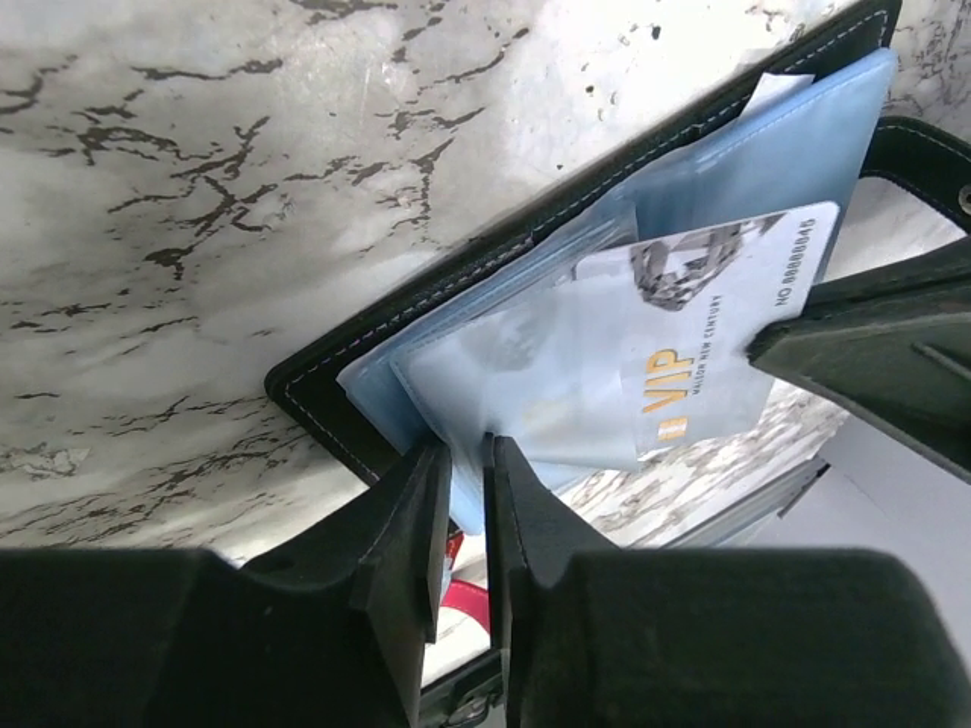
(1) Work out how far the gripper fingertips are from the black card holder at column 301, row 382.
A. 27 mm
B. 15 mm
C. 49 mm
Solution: C. 49 mm
